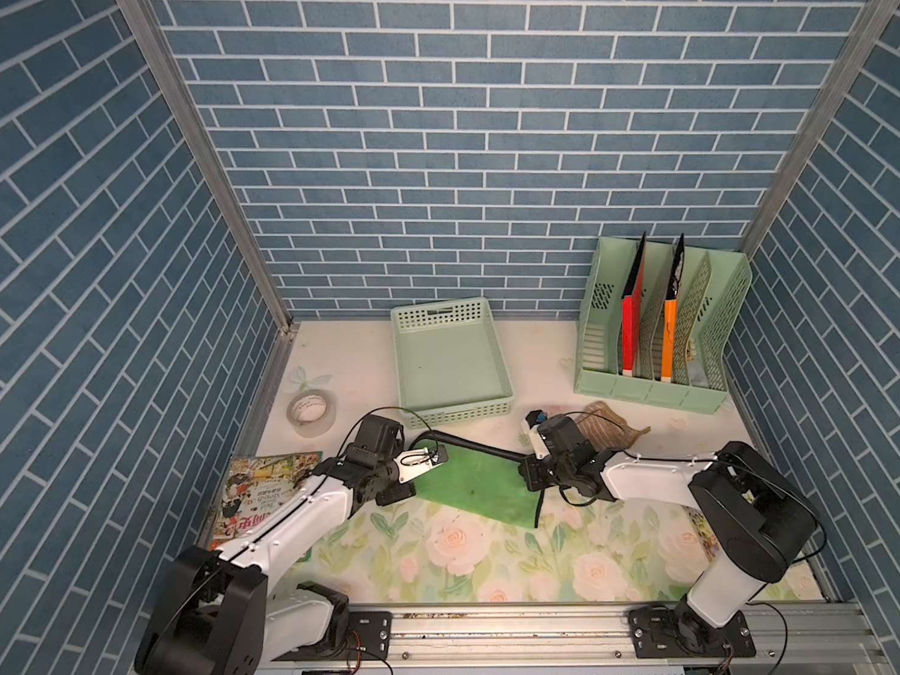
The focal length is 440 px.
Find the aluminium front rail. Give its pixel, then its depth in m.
(577, 659), 0.735 m
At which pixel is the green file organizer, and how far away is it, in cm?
(665, 316), 86.4 cm
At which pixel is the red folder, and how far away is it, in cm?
(630, 307), 88.0 cm
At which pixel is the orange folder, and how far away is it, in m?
(671, 301), 0.849 m
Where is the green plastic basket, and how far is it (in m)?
(450, 367), 1.127 m
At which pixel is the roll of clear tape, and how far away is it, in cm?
(312, 413), 103.0 cm
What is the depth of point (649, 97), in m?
0.836
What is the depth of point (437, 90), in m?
0.822
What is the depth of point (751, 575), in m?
0.490
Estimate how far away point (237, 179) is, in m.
0.955
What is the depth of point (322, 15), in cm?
73.9
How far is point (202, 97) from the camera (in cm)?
83.5
